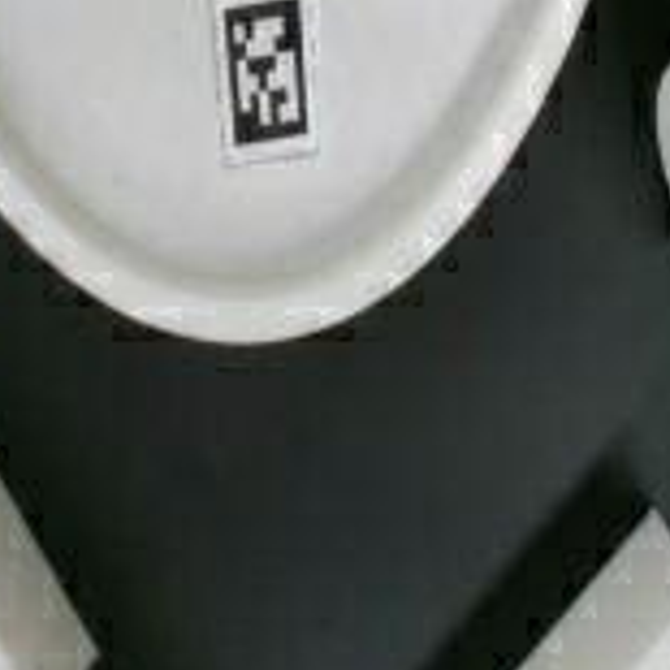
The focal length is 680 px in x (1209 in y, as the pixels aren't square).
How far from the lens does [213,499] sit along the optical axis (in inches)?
8.03

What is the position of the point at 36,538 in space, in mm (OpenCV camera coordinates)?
(-88, 34, 206)

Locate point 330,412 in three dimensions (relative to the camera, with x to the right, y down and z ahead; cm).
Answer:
(-0.1, 1.3, 20.0)

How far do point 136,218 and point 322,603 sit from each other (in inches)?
3.30

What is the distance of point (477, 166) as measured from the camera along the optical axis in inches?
6.73

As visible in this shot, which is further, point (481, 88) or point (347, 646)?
point (347, 646)

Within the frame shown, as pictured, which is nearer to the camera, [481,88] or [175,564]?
[481,88]

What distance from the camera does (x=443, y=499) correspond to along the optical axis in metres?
0.204

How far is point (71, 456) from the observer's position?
0.662ft

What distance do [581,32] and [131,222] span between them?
0.411 feet

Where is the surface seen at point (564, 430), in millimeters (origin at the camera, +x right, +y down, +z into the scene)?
(68, 16, 201)

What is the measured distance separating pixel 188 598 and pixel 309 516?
0.131 ft

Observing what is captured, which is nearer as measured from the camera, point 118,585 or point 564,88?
point 564,88

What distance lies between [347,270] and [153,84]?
58 mm

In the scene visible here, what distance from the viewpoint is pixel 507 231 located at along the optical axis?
19.2cm

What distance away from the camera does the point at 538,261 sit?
0.194m

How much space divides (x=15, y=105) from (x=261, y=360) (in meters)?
0.073

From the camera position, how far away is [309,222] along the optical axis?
0.616 ft

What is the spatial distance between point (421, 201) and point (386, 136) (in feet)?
0.054

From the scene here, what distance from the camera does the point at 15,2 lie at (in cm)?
17.8

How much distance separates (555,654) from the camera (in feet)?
0.652
